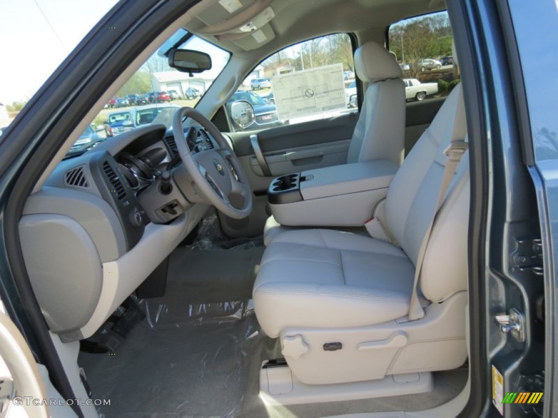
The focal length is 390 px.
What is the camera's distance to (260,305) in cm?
126

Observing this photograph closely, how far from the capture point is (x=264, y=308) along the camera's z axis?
1247 millimetres

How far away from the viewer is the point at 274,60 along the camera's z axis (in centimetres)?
264

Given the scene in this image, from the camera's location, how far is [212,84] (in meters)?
2.58

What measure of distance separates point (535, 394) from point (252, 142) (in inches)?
89.3

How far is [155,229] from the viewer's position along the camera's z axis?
1.55 metres

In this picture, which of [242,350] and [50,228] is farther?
[242,350]

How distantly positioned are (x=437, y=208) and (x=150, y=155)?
1.29 m

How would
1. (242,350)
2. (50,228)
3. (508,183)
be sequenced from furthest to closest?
1. (242,350)
2. (50,228)
3. (508,183)

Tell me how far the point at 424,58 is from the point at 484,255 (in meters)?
2.27

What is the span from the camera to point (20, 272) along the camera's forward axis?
98cm

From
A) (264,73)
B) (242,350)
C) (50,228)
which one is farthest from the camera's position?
(264,73)

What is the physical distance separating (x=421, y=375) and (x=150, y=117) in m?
1.77

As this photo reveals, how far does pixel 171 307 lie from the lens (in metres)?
2.02

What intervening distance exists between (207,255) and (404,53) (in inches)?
76.9

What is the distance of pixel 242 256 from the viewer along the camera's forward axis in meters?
2.30

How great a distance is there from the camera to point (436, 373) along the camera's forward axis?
136 centimetres

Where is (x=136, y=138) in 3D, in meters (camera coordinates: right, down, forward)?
(-0.60, -0.30, 1.65)

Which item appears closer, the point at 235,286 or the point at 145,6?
the point at 145,6

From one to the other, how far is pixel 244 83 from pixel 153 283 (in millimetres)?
1483

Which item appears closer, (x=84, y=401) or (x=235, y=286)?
(x=84, y=401)

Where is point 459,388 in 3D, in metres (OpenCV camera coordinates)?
(0.60, 0.60, 1.30)

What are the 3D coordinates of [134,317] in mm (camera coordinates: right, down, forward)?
(-700, 523, 1894)
